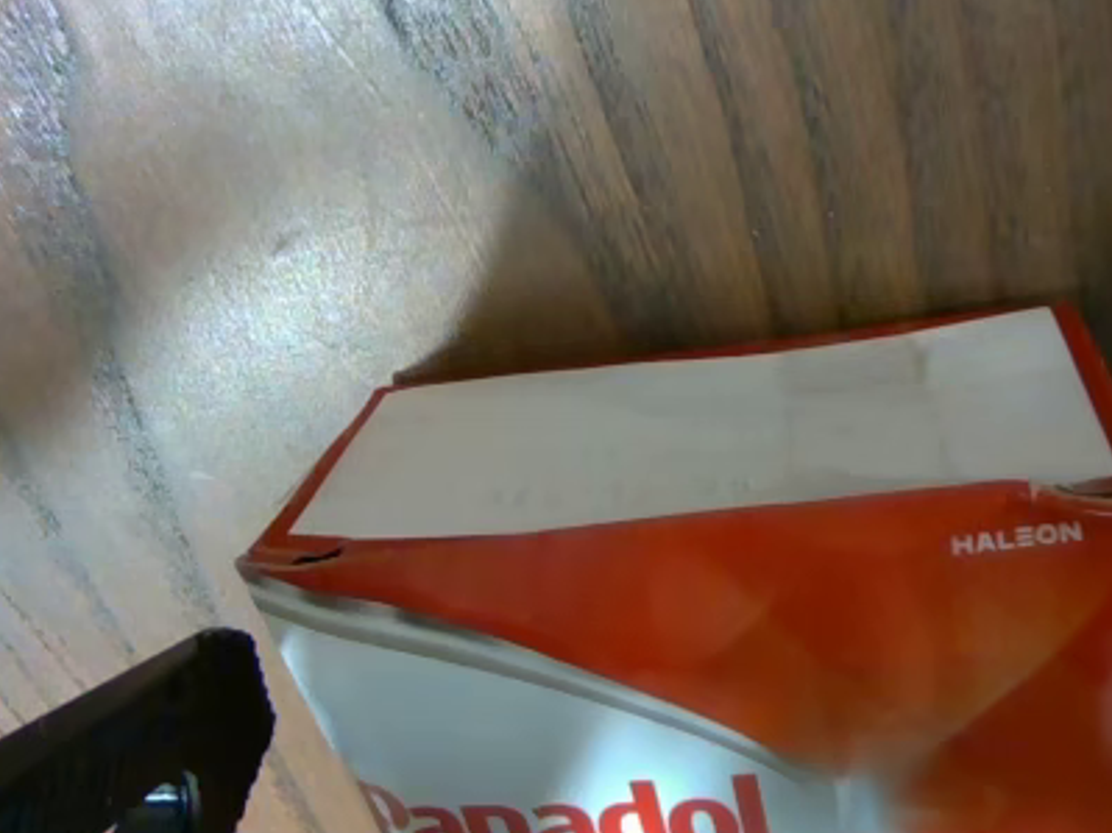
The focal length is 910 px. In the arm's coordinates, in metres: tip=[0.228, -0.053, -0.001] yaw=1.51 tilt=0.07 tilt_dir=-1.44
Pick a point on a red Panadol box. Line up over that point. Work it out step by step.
Red Panadol box: at (700, 544)
Going straight down, the gripper lands at: (675, 599)
Error right in the picture: about 0.004 m
Error up in the picture: about 0.030 m
Picture right, in the arm's axes = (cos(yaw), sin(yaw)) = (cos(1.51), sin(1.51)) = (0.061, 0.998)
Picture up, in the arm's axes = (-sin(yaw), cos(yaw)) = (-0.998, 0.061)
Move = error right * picture right + error up * picture up = 0.004 * (0.061, 0.998) + 0.030 * (-0.998, 0.061) = (-0.030, 0.006) m
Goal = tip + move = (0.228, -0.053) + (-0.030, 0.006) = (0.198, -0.047) m
Length of the move = sqrt((-0.030)^2 + 0.006^2) = 0.031 m
Already lined up (within 0.02 m)? 0.031 >= 0.02, so no
